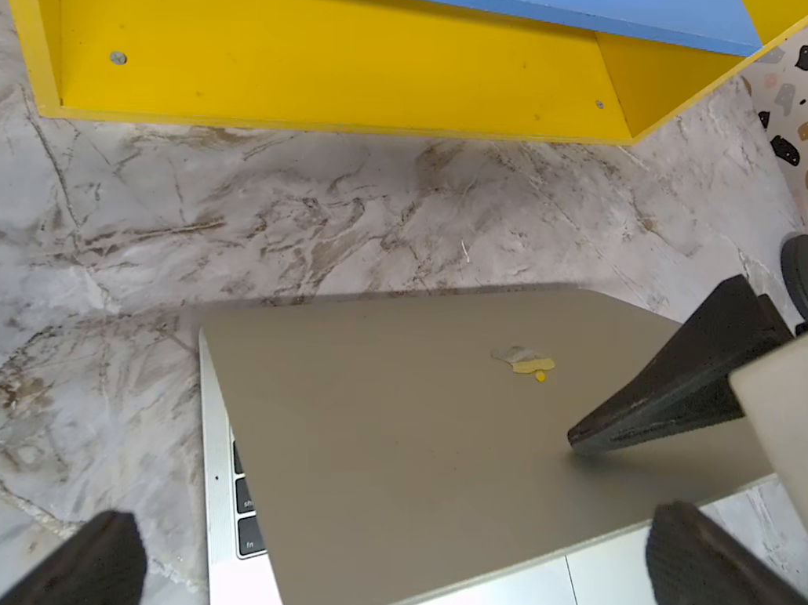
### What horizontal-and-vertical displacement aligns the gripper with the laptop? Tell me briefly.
You'd go 0.6 cm right and 5.8 cm down.

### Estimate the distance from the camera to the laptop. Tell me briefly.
Roughly 15.6 cm.

